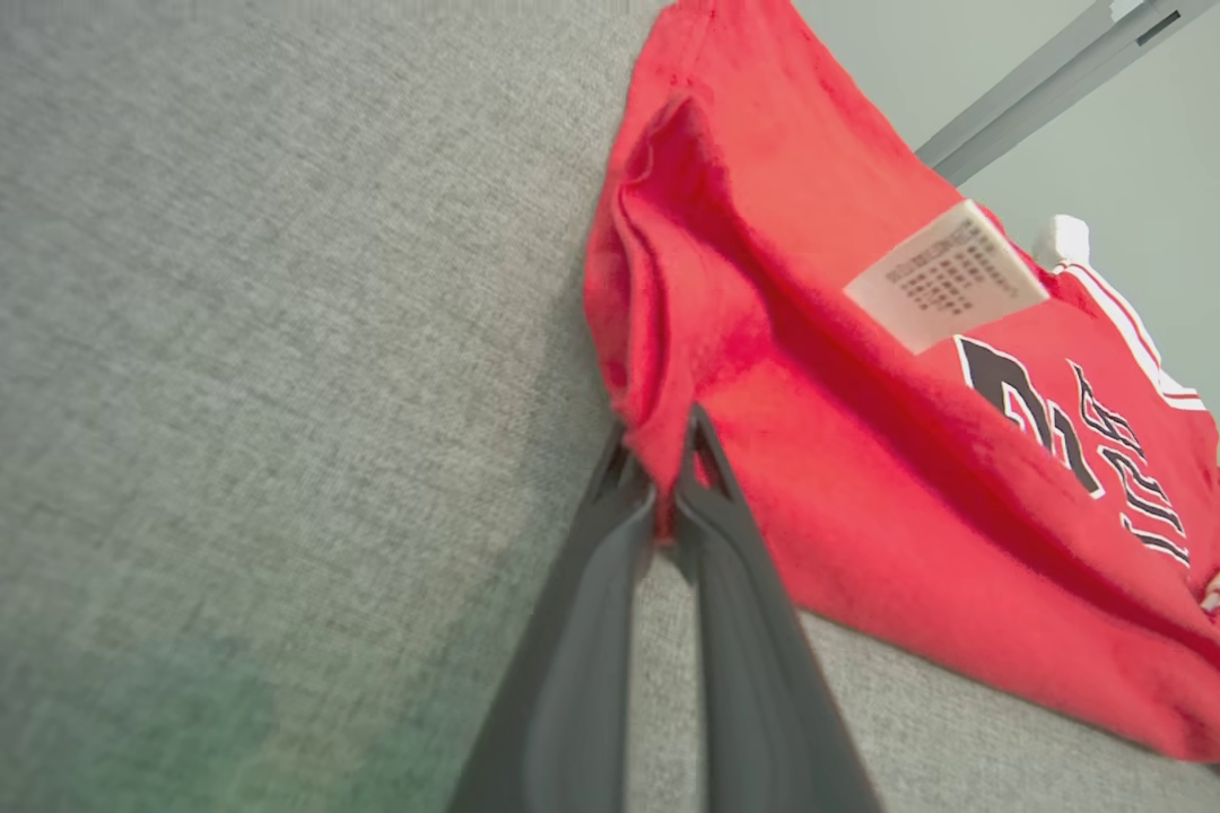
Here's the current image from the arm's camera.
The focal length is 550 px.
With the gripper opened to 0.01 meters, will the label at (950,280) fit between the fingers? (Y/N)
N.
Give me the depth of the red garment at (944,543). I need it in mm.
144 millimeters.
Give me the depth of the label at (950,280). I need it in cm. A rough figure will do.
12 centimeters.
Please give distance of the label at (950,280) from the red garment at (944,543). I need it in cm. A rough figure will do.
7 centimeters.
